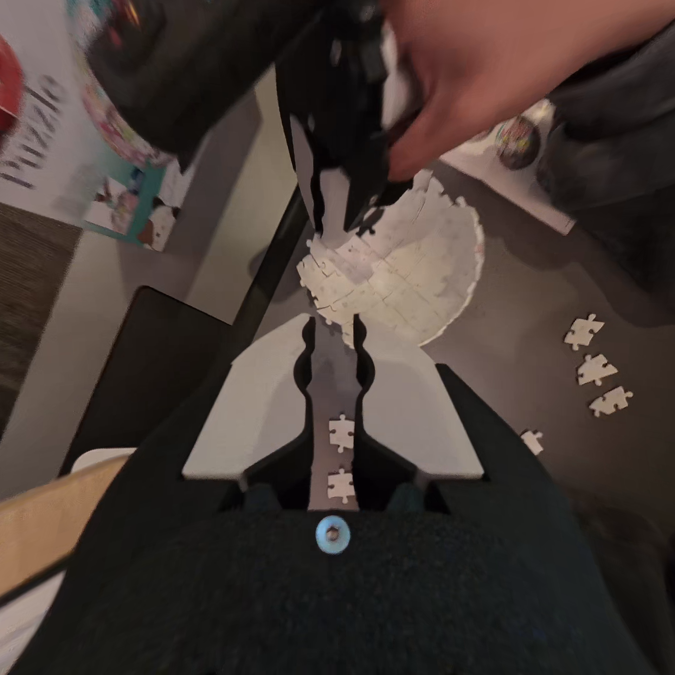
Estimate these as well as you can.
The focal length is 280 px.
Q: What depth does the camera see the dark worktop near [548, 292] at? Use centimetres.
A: 28.8 centimetres, roughly.
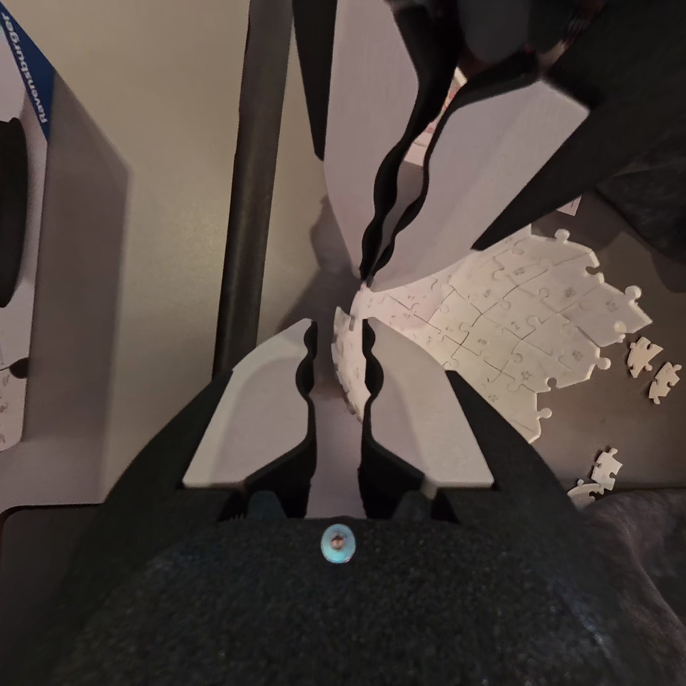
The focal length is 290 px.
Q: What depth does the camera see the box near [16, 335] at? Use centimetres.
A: 13.9 centimetres, roughly.
